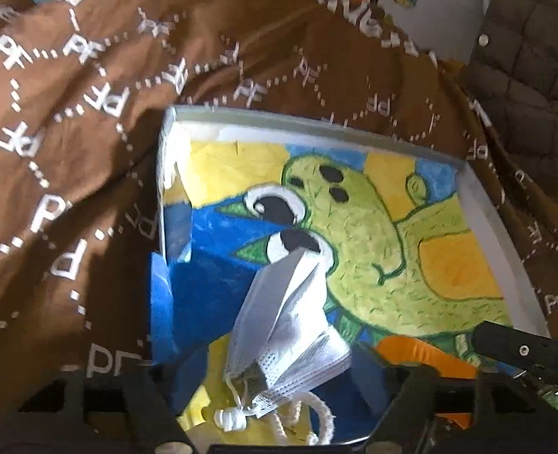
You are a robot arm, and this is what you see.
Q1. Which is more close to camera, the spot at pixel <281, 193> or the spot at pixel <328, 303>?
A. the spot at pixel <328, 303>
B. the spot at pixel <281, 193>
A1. A.

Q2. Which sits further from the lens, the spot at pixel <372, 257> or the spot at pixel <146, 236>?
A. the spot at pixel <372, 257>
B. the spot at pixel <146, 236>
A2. A.

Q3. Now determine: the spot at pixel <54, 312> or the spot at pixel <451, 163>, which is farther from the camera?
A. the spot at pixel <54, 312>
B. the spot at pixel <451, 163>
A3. B.

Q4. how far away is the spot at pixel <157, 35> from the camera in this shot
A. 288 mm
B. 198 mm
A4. A.

